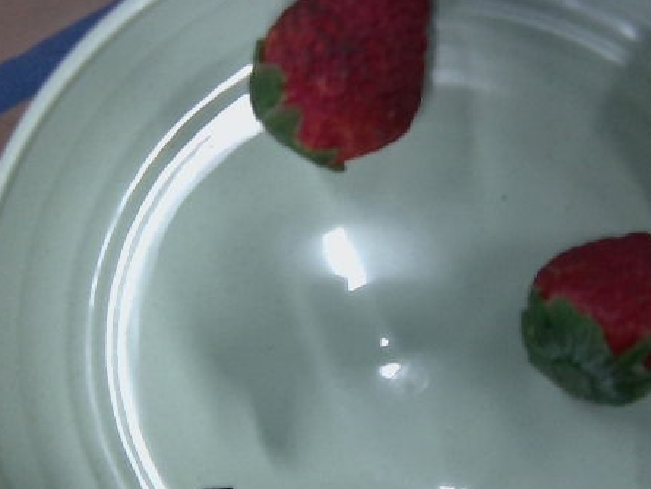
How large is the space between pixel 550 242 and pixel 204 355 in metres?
0.090

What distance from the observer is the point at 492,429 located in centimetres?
16.9

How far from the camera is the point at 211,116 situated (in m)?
0.158

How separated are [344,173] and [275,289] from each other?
0.109 ft

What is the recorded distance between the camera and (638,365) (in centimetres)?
14.0

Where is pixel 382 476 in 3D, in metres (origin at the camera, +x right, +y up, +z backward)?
(0.015, -0.061, -0.176)

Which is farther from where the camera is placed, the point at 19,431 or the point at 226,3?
the point at 19,431

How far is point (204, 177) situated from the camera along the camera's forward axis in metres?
0.163

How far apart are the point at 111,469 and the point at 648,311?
0.452 feet

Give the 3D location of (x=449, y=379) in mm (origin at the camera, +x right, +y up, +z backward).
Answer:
(31, -34, -168)

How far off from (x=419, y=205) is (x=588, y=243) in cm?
4.0

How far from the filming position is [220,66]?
0.499 feet

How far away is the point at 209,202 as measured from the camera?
0.165 metres

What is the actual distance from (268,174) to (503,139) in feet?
0.178

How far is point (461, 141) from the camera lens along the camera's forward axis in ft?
0.501

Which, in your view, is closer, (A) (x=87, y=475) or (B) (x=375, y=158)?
(B) (x=375, y=158)

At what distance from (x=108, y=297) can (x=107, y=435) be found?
0.121 feet

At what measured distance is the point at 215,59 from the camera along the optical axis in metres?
0.151

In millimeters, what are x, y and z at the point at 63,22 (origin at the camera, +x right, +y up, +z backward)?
(-60, 51, -165)

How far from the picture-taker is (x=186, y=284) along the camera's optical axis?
0.171m
